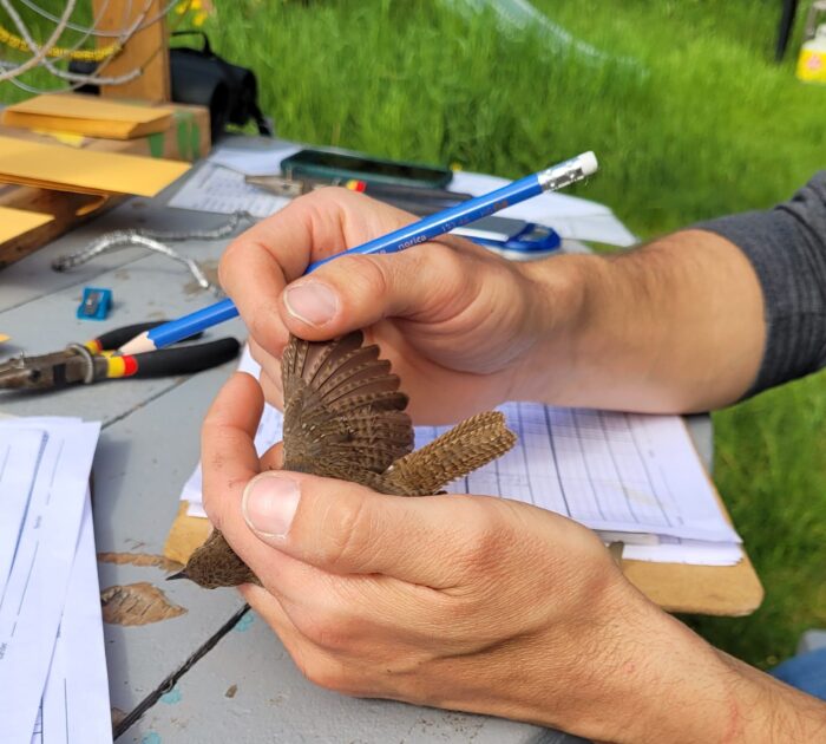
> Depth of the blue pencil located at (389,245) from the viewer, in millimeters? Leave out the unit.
538
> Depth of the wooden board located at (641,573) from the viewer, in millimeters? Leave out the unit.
498
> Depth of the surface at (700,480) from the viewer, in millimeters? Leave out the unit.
547
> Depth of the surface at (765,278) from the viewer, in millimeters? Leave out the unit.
645
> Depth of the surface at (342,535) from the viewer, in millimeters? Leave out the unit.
416
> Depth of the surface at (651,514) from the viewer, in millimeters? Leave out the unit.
520
